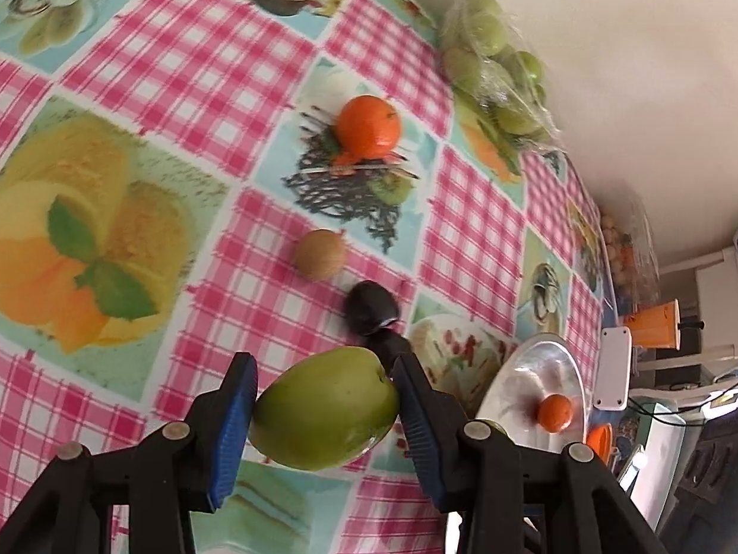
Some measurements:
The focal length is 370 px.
grip width for the small brown kiwi: 0.026 metres
the round green fruit at (328, 409) to the small brown kiwi at (322, 250) dist: 0.091 metres
deeper of the round green fruit at (328, 409) and the small brown kiwi: the small brown kiwi
